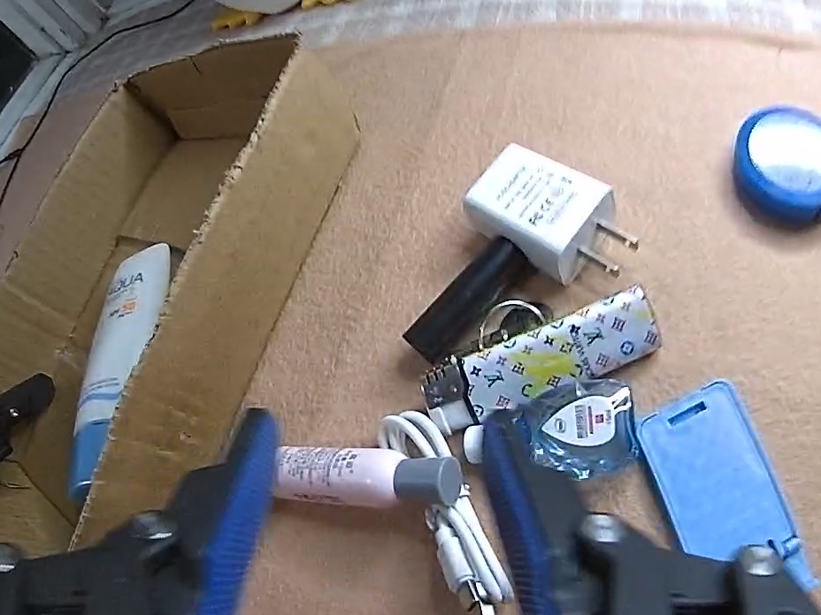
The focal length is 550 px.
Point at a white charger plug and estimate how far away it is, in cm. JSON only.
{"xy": [528, 200], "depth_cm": 18.6}
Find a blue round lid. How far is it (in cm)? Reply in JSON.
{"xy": [788, 160], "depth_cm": 15.6}
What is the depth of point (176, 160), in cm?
33.0
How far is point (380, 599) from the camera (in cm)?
16.4
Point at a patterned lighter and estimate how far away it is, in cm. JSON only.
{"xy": [586, 344], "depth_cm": 16.4}
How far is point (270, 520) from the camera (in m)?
0.20
